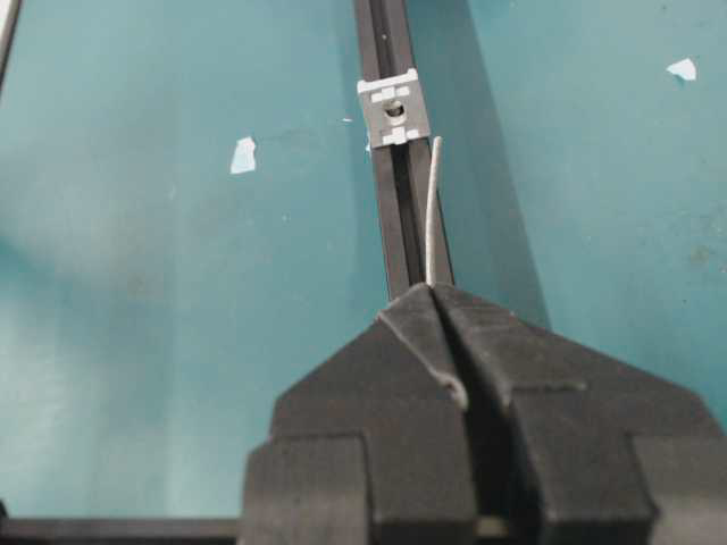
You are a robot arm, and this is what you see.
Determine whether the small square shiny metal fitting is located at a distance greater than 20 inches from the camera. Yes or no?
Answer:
No.
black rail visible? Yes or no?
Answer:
Yes.
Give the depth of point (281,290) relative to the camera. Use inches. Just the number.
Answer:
10.8
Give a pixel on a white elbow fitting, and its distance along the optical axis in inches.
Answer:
No white elbow fitting in this image.
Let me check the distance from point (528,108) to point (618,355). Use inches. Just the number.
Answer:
4.4
